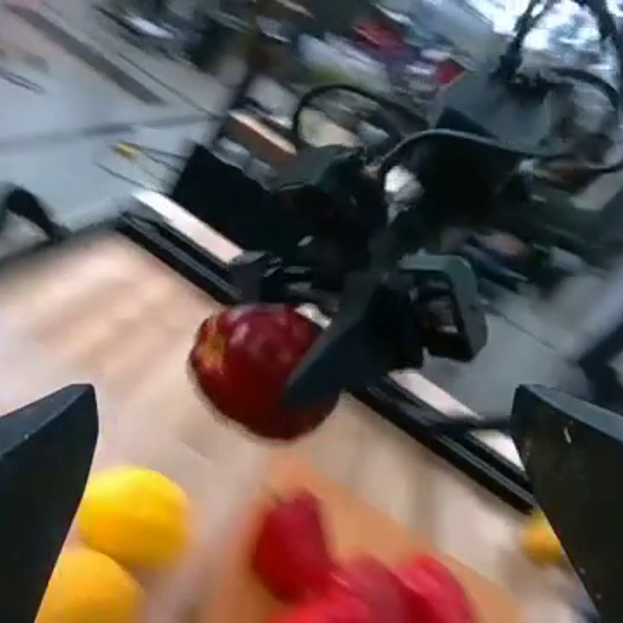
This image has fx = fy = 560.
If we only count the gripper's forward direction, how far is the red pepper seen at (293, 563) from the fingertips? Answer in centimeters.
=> around 23.9 cm
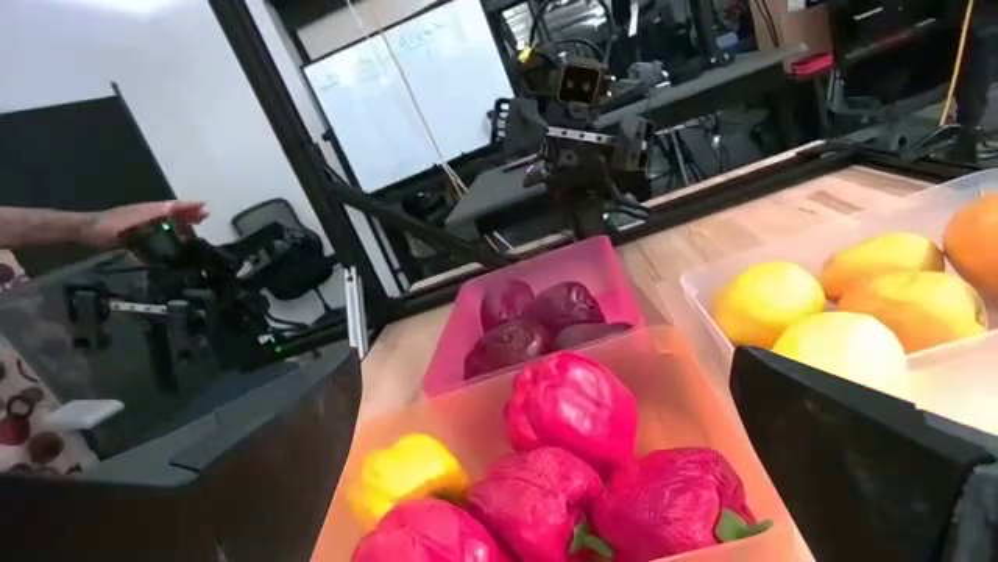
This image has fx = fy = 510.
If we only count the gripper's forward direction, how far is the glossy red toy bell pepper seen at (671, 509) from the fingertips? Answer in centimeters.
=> around 8.2 cm
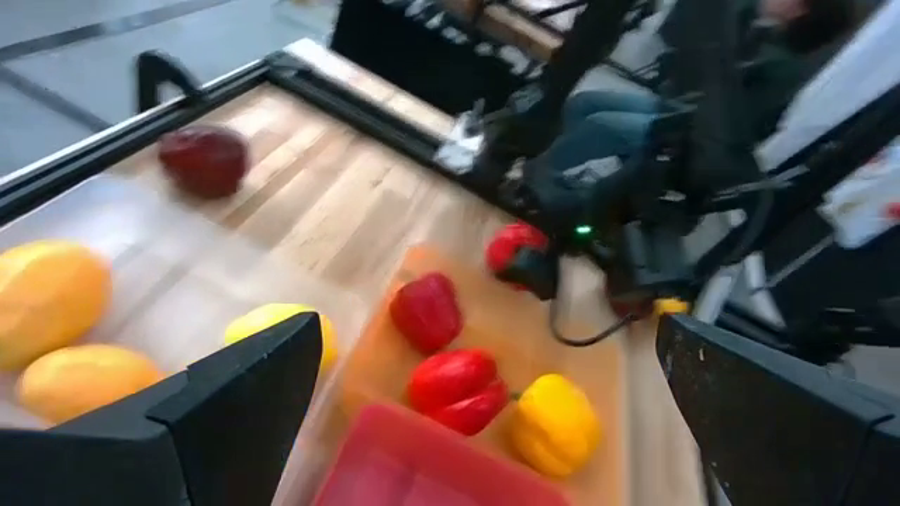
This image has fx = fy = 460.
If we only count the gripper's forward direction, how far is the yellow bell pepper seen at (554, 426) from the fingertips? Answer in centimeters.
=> around 23.0 cm
